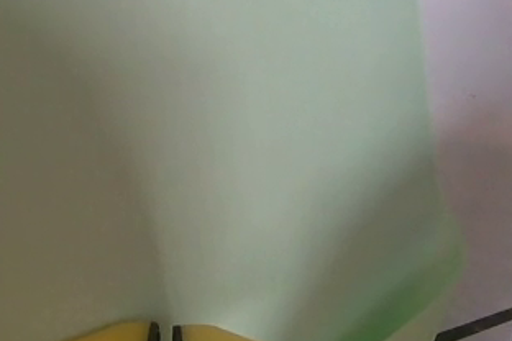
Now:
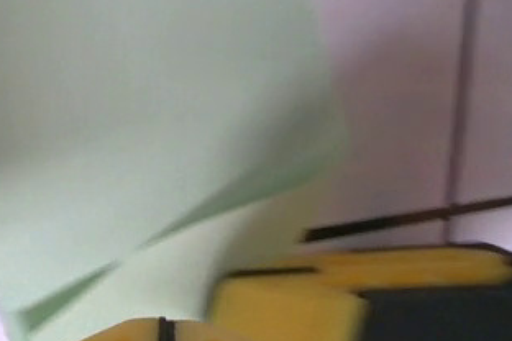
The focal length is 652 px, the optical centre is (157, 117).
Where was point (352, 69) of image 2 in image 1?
[468, 161]
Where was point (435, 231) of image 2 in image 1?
[508, 334]
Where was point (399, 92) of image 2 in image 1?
[504, 185]
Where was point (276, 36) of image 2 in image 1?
[406, 127]
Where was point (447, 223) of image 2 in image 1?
out of view
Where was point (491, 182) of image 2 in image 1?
out of view
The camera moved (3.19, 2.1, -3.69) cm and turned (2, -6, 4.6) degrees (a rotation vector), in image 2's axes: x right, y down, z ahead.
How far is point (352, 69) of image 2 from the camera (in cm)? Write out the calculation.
Match in image 1: (468, 161)
Lens distortion: small
Corrected for the turn = (468, 161) rotated by (-2, 6, -4.6) degrees = (561, 158)
Shift in x = 561 - 352 = 209 px
Pixels from centre = 561 - 157 = 404 px
Depth = (focal length · move right - pixels from centre · move ahead) / shift = (652 · 3.19 - 404 · (-3.69)) / 209 = (2079.88 - (-1490.76)) / 209 = 3570.64 / 209 = 17.1 cm
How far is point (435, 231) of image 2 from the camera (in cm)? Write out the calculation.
Match in image 1: (508, 334)
Lens distortion: small
Corrected for the turn = (508, 334) rotated by (-2, 6, -4.6) degrees = (626, 341)
Shift in x = 626 - 435 = 191 px
Pixels from centre = 626 - 157 = 469 px
Depth = (focal length · move right - pixels from centre · move ahead) / shift = (652 · 3.19 - 469 · (-3.69)) / 191 = (2079.88 - (-1730.61)) / 191 = 3810.49 / 191 = 20.0 cm
